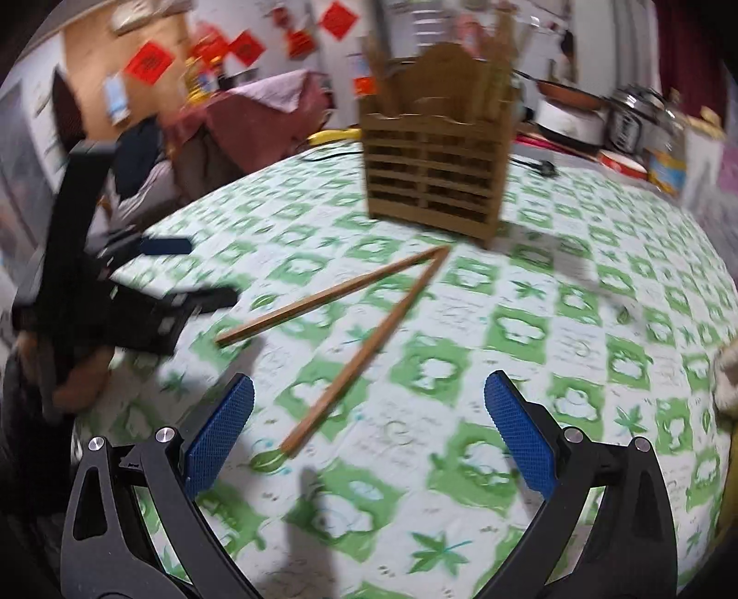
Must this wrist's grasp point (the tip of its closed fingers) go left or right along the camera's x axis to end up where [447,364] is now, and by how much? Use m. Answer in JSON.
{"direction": "right", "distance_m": 0.046}

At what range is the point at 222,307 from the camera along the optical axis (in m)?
0.171

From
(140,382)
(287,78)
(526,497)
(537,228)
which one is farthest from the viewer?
(287,78)

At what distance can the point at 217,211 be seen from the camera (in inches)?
15.40

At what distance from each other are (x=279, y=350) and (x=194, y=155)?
2.282m

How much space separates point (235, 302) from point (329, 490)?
0.134 metres

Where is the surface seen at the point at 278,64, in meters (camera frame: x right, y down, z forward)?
(-0.922, -2.344, 2.062)

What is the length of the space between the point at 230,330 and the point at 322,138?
59.3cm

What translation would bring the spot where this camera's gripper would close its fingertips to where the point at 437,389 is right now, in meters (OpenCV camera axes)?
(0.037, 0.017, 0.023)

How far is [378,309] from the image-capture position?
20.4 centimetres

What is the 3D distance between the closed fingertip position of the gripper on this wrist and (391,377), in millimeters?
36

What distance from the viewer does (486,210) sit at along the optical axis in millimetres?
232

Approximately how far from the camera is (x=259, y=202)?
388 millimetres

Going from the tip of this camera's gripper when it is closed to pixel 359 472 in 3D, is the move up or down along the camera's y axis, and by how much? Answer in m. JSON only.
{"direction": "down", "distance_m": 0.050}

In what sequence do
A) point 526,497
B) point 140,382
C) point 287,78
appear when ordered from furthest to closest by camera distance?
1. point 287,78
2. point 140,382
3. point 526,497

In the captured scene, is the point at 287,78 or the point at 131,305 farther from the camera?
the point at 287,78

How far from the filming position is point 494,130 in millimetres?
183

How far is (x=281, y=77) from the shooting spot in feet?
4.492

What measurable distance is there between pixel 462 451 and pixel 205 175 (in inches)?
96.37

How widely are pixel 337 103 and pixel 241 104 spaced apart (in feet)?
4.654

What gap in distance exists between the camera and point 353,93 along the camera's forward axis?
2.134m

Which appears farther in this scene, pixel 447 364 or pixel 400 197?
pixel 400 197

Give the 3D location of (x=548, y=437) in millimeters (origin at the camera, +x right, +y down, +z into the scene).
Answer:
(53, 42, 64)

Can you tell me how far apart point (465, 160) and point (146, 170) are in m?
1.866

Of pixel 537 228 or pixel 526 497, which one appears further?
pixel 537 228

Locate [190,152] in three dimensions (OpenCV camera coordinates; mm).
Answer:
(-1369, -1093, 1655)

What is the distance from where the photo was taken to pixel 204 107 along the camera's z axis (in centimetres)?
106.4
